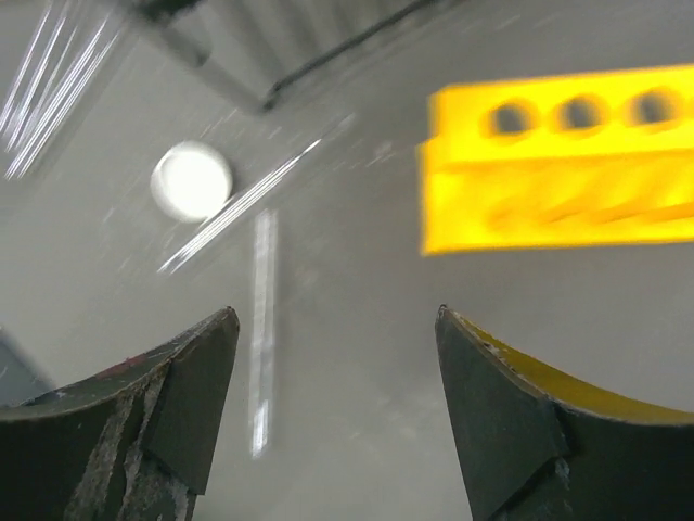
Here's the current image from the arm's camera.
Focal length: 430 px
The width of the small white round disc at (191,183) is 0.06 meters.
